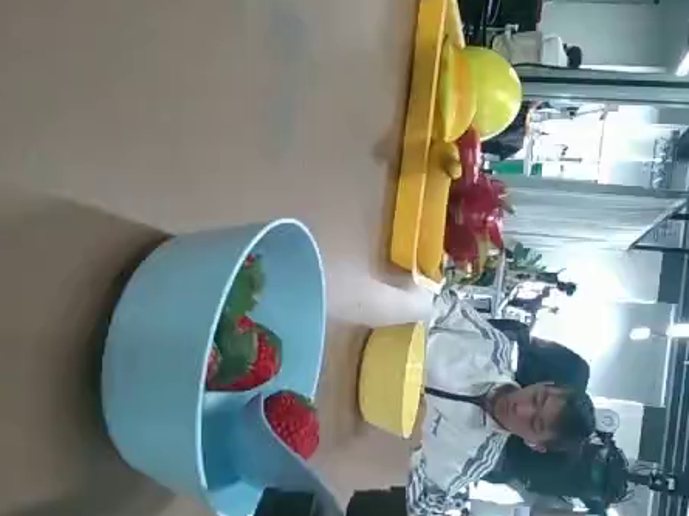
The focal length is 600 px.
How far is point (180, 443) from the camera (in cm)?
18.8
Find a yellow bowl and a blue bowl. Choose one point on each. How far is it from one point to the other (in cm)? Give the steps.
Yellow bowl: pixel (390, 380), depth ~ 55.7 cm
Blue bowl: pixel (174, 430), depth ~ 18.7 cm
Offset in the image plane ~ 8.0 cm
Depth offset = 55.7 - 18.7 = 37.0 cm
Total distance = sqrt(offset in the image plane**2 + depth offset**2) = sqrt(8.0**2 + 37.0**2) = 37.9 cm
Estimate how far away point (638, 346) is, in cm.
620.8
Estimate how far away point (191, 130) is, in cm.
24.8
